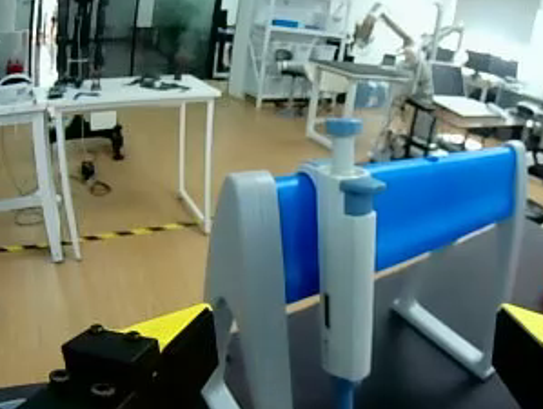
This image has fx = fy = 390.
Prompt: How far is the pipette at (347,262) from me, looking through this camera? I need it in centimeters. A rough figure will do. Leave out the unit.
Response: 19

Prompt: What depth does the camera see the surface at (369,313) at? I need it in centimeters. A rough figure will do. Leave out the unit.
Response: 20

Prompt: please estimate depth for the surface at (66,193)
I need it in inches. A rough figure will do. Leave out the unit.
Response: 61

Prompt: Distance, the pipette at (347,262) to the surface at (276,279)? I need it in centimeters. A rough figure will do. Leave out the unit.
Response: 4

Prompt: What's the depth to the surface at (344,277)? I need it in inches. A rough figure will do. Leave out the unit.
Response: 7

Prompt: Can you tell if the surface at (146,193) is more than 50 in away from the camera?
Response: Yes.

